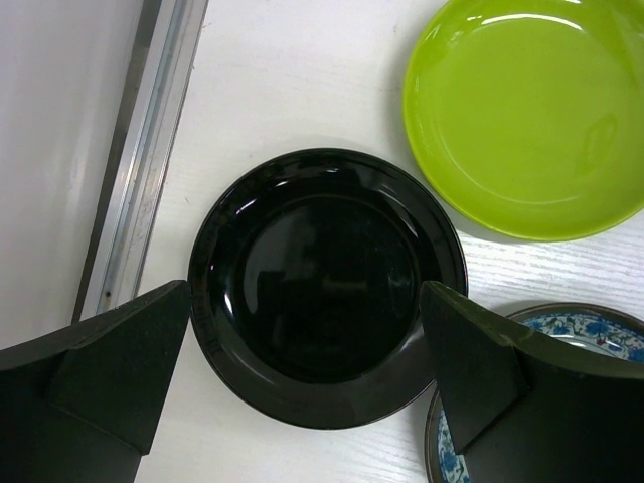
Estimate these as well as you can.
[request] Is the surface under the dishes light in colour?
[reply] Yes, it is whitish.
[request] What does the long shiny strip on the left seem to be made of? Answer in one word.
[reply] Metal
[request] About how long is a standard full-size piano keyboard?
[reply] A standard 88-key piano keyboard is a little over 1.2 metres long.
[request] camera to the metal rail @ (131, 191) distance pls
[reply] 28.0 cm
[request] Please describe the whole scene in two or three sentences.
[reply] Several round dishes sit on a pale surface, seen from above: a glossy black one, a bright green one and one with a blue and white pattern. A metal strip runs along the left side. Two dark gripper fingers reach in from the lower part of the view.
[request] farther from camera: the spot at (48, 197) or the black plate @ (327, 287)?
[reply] the spot at (48, 197)
